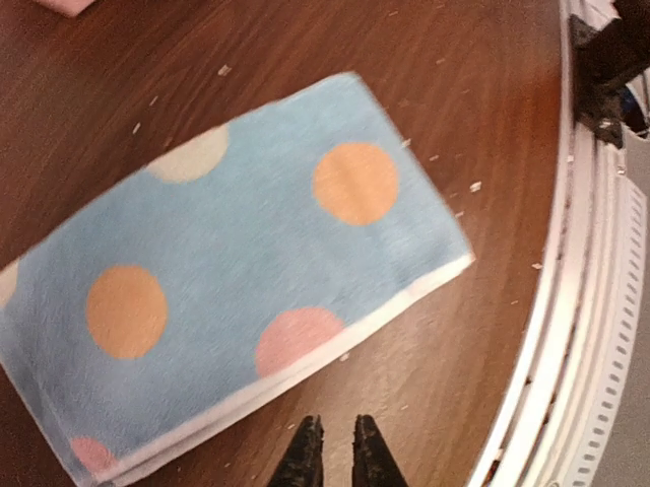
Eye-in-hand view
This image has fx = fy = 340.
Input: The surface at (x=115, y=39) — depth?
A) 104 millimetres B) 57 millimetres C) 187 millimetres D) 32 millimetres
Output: C
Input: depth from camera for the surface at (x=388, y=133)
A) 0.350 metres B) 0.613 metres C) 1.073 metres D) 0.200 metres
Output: D
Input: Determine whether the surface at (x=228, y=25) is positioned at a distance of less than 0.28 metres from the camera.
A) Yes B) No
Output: A
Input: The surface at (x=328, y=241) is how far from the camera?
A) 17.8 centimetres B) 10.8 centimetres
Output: A
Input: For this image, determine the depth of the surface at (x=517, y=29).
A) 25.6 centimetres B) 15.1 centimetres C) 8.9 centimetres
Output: A
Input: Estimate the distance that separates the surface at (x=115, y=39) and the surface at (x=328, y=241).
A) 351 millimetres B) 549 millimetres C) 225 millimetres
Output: C
